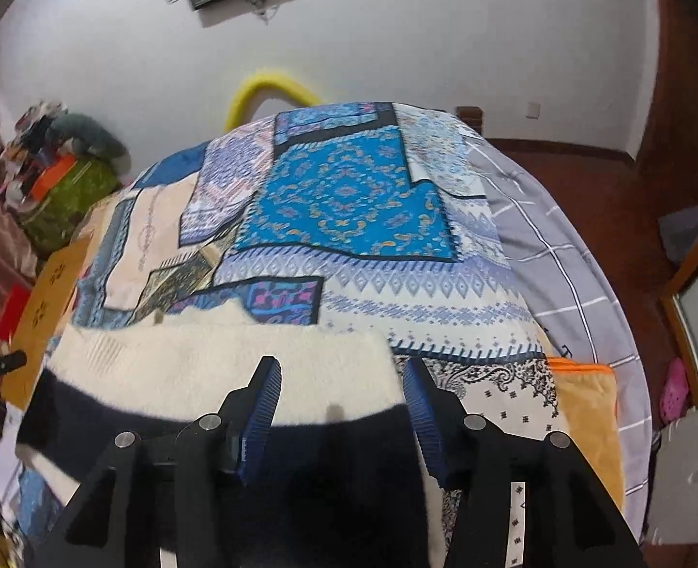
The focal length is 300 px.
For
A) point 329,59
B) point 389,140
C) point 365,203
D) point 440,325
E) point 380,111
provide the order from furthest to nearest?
1. point 329,59
2. point 380,111
3. point 389,140
4. point 365,203
5. point 440,325

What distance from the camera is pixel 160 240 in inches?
18.44

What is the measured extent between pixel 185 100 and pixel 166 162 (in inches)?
29.98

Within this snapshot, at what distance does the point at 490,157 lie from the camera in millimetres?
418

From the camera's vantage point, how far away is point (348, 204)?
0.375m

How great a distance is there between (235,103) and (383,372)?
1.348 metres

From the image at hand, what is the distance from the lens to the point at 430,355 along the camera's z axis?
0.241 meters

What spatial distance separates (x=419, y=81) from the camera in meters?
1.064

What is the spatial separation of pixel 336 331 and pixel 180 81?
142.0 cm

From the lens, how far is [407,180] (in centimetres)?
37.7

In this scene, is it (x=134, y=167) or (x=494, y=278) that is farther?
(x=134, y=167)

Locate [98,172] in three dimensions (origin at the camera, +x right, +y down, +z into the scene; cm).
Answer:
(-134.4, -62.1, 110.7)

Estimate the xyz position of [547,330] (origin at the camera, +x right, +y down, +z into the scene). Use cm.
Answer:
(23.0, 5.2, 28.7)

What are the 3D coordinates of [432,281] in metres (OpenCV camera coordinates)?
(0.085, -0.003, 0.297)

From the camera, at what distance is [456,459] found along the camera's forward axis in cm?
6.4

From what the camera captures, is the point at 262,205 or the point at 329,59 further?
the point at 329,59

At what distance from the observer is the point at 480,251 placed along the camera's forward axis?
307 millimetres

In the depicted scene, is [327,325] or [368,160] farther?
[368,160]

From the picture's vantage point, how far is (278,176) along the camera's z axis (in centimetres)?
44.6

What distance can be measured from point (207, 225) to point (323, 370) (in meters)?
0.370

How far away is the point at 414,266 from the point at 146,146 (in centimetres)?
159.9

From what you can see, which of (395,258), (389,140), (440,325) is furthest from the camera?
(389,140)
